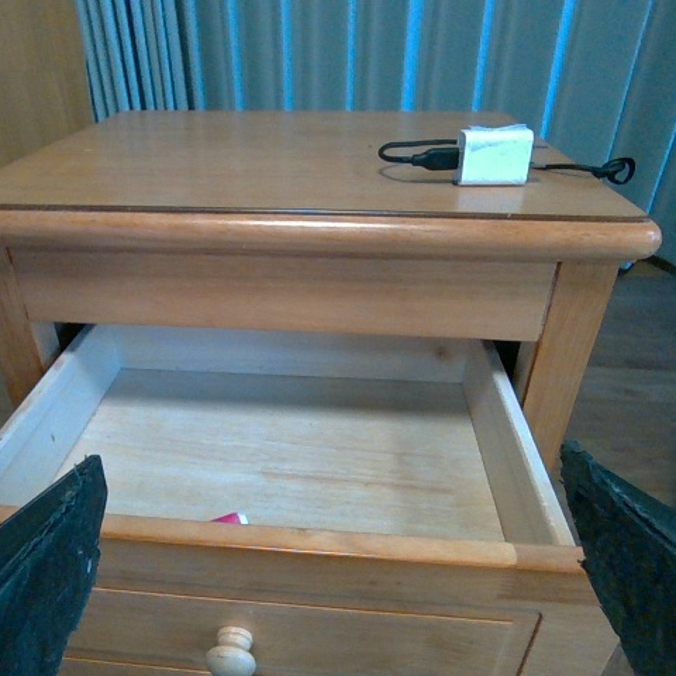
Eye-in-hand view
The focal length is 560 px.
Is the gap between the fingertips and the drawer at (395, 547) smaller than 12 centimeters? no
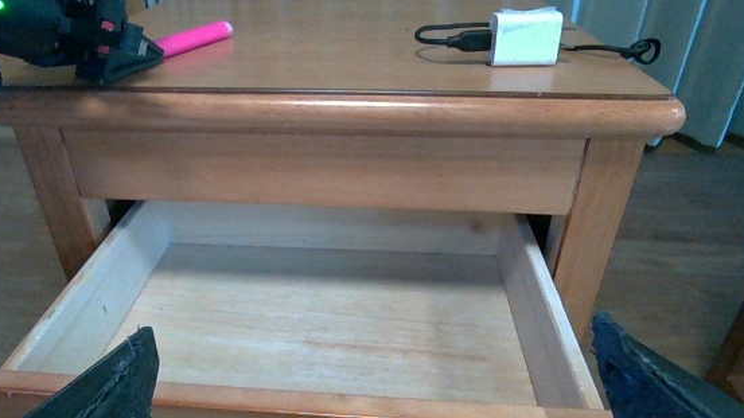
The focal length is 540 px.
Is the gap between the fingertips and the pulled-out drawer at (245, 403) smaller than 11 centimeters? no
